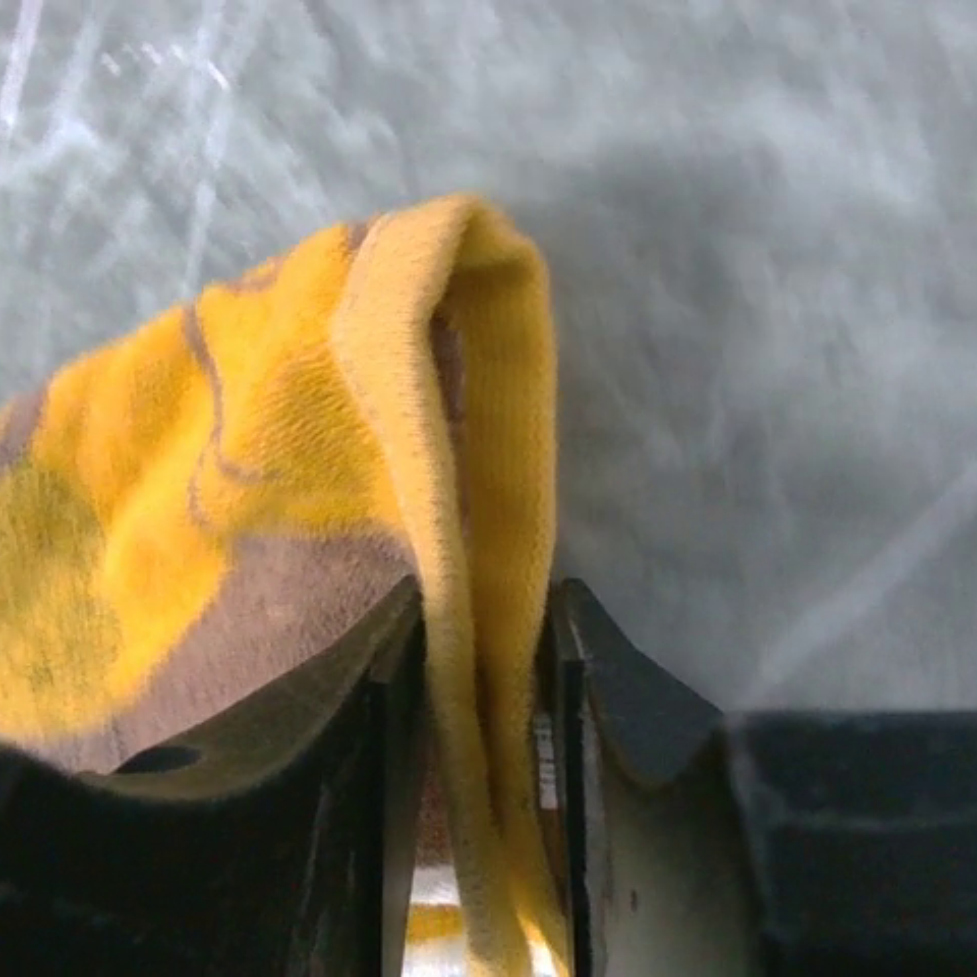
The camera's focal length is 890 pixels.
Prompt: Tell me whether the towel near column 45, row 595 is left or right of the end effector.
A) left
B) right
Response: A

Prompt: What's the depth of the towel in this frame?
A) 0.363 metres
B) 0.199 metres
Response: B

